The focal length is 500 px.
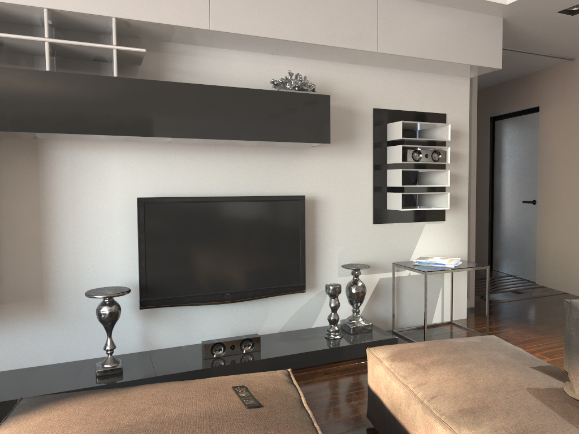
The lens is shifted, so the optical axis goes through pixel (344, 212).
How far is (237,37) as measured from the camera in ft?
10.1

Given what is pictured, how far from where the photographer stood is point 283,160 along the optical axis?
3570 mm

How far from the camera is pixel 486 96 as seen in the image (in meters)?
6.82

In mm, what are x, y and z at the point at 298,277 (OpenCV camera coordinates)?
(-322, 461, 3519)

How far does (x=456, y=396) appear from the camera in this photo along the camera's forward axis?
1.83 m

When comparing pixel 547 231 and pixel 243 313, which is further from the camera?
pixel 547 231

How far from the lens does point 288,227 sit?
3467 mm

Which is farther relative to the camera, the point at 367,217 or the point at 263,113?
the point at 367,217

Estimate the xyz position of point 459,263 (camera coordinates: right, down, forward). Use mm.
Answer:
(892, 400, 3855)

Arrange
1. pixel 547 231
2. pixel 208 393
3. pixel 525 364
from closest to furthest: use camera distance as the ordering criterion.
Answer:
pixel 208 393, pixel 525 364, pixel 547 231

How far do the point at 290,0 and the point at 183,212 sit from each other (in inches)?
59.0

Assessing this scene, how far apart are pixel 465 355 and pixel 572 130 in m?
3.90

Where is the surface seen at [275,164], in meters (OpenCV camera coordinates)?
(-0.49, -0.34, 3.54)

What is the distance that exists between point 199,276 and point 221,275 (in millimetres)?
142

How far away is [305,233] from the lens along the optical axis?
367cm

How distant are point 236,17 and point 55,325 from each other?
2.14 m

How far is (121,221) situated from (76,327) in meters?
0.70

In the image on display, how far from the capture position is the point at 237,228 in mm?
3310

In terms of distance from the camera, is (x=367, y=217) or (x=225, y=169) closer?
(x=225, y=169)

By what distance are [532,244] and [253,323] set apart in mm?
3859

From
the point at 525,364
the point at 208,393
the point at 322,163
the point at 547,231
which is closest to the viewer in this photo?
the point at 208,393

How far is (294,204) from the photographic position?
3479 mm

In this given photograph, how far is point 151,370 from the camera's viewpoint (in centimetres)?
288
